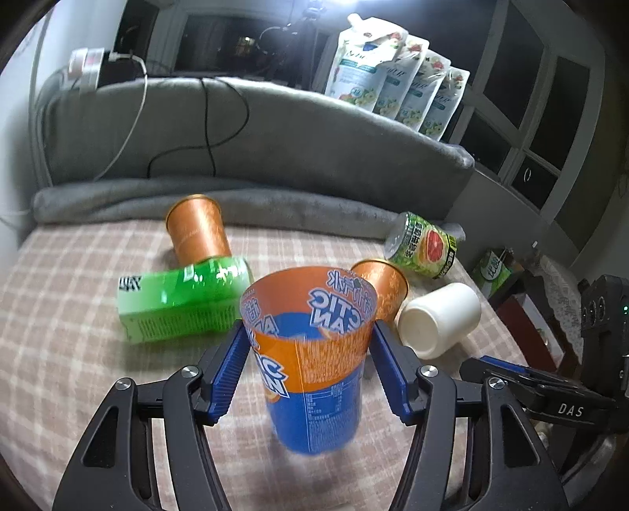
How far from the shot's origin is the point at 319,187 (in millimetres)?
382

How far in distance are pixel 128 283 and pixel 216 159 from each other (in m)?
0.226

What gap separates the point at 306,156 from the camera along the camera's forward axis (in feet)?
1.115

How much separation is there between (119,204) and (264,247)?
0.229 metres

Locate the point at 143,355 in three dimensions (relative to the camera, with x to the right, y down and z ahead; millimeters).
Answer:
(-148, 83, 166)

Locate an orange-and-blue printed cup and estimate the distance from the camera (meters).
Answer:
(314, 365), 0.089 meters

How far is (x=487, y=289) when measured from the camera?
612 millimetres

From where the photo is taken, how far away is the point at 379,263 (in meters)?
0.251

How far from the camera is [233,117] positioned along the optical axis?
27.2 centimetres

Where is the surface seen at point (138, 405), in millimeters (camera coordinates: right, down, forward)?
(-62, 52, 59)

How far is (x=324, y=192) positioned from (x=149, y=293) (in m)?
0.308

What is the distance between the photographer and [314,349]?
8.7 cm

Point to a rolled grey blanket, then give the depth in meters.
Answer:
[235, 200], 0.315 meters

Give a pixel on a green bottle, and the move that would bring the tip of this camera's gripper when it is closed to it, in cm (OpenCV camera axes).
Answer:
[181, 298], offset (-9.8, -0.6, 3.5)

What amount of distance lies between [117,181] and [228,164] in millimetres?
179

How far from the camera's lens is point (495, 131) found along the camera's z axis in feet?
3.667

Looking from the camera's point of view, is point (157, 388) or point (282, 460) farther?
point (282, 460)

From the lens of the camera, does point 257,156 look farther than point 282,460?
Yes

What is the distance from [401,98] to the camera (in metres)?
0.399

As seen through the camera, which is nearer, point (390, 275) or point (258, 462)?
point (258, 462)
